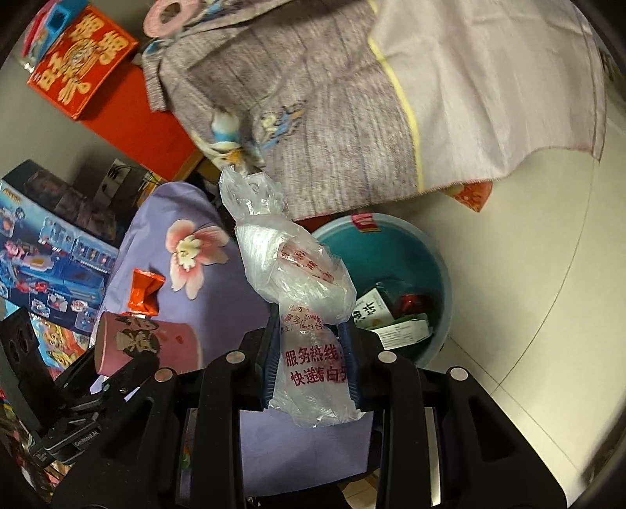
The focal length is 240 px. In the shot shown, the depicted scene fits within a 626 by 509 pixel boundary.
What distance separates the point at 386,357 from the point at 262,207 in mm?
94

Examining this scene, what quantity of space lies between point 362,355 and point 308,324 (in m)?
0.030

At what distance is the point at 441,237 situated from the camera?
0.667 metres

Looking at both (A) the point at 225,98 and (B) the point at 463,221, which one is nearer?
(A) the point at 225,98

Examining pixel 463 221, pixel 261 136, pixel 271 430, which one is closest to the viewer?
pixel 271 430

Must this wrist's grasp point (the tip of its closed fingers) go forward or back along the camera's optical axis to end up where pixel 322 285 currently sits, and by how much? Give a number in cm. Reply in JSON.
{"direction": "back", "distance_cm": 2.5}

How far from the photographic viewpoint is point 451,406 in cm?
4.9

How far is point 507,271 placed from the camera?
0.520m

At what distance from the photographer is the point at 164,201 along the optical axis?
46.1 centimetres

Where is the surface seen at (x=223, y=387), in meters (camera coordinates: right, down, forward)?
(-0.026, 0.041, 0.061)

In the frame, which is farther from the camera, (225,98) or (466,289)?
(466,289)

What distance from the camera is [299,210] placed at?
1.213ft

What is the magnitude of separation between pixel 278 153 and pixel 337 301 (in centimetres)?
36.3

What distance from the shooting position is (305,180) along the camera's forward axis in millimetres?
364

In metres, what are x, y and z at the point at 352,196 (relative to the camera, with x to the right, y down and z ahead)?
(0.062, -0.080, 0.337)

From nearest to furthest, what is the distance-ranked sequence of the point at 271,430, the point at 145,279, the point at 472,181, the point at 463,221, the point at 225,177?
the point at 225,177, the point at 271,430, the point at 472,181, the point at 145,279, the point at 463,221

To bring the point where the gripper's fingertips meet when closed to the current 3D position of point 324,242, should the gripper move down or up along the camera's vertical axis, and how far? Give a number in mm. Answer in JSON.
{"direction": "up", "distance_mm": 51}

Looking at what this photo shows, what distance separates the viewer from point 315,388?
0.089 meters

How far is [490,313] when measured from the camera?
51.3 centimetres

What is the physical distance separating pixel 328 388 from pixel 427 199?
79.3 cm

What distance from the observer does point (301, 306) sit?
10.4cm

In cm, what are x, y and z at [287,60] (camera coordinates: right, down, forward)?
(-4.8, -40.9, 39.4)

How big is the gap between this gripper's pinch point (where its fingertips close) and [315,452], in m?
0.170

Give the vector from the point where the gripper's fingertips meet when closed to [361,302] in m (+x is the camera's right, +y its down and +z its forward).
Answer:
(0.087, 0.049, 0.267)

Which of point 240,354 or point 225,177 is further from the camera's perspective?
point 225,177

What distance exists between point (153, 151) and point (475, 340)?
1.012 metres

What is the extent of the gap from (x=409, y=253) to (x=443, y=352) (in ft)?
1.367
